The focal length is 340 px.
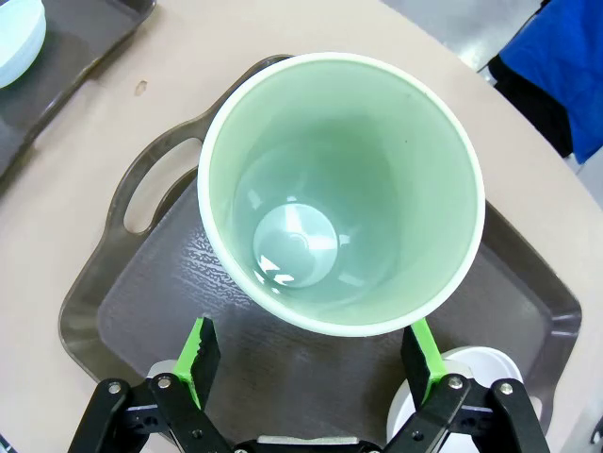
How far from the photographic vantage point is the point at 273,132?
0.132 m

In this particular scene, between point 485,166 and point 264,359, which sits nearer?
point 264,359

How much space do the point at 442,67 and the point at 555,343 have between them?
303mm

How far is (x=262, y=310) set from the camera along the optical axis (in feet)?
0.794

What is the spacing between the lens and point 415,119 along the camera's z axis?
0.112 metres

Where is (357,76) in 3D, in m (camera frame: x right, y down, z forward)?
(0.017, -0.053, 0.108)

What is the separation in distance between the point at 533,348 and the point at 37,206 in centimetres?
47.8

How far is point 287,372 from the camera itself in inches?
9.35

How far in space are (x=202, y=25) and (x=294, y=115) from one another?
235 millimetres

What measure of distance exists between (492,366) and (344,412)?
0.381 ft

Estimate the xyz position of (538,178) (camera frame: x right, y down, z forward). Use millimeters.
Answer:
(245, -58, 301)

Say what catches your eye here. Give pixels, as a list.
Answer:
- pale bowl (476, 362)

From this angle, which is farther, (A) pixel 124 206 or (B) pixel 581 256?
(B) pixel 581 256

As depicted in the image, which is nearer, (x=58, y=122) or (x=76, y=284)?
(x=76, y=284)

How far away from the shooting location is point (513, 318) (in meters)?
0.271

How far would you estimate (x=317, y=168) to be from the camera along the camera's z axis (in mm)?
164

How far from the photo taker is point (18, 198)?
230 mm

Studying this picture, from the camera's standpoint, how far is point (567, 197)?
1.002 ft
